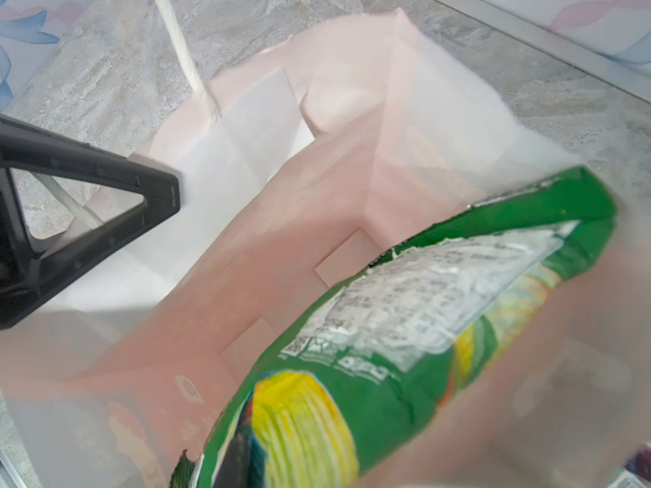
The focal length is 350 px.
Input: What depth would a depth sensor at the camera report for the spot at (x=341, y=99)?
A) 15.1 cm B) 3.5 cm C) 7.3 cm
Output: A)
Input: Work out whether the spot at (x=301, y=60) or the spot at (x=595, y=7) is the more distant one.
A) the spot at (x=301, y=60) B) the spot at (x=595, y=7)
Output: B)
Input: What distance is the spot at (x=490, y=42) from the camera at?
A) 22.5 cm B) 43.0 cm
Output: B)
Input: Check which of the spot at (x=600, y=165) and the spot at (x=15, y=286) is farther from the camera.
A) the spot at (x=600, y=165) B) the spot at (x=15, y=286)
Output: A)
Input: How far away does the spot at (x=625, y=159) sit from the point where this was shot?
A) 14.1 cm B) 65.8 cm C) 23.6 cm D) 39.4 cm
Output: D)
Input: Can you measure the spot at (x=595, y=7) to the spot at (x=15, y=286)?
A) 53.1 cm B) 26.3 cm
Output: A)
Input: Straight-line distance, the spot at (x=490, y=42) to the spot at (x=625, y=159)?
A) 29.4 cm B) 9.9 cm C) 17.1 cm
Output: C)
